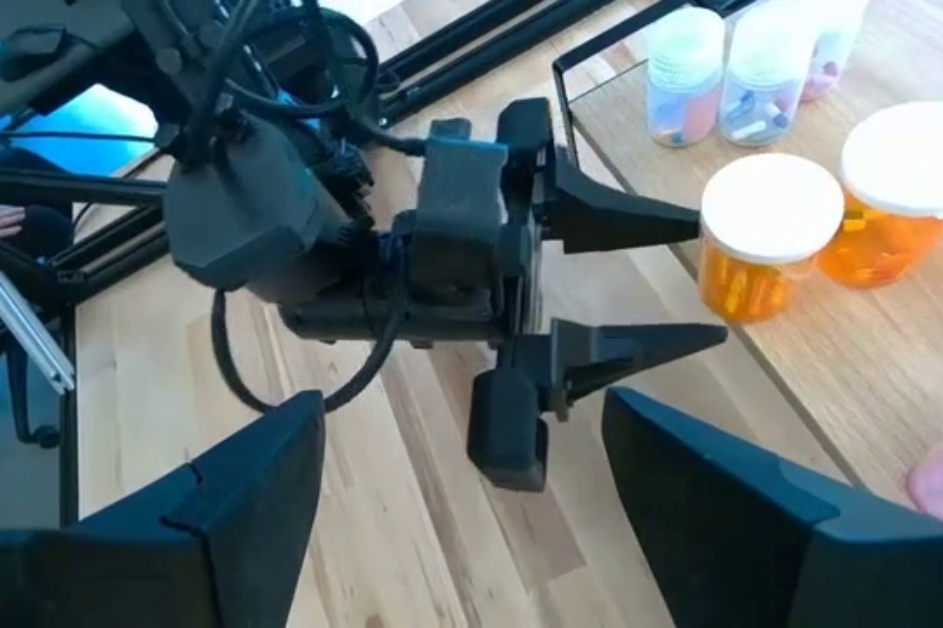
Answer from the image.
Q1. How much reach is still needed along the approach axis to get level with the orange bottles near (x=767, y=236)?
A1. About 4.2 inches

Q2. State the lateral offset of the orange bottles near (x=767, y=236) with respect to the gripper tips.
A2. Right by 4.6 inches

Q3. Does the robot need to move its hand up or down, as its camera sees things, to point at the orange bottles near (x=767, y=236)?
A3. Up

